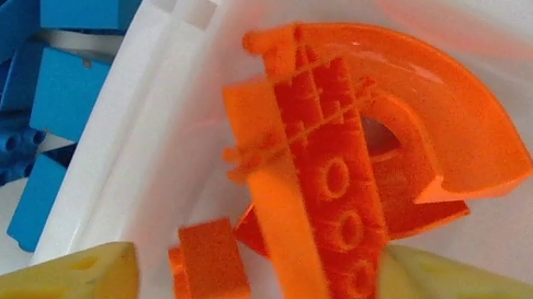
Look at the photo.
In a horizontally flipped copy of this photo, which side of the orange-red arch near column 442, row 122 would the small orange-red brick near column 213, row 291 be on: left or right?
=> Right.
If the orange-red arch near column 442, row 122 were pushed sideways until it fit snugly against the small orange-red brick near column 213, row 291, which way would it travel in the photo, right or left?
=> Left.
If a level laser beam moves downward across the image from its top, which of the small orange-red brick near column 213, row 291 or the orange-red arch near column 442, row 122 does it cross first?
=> The orange-red arch.
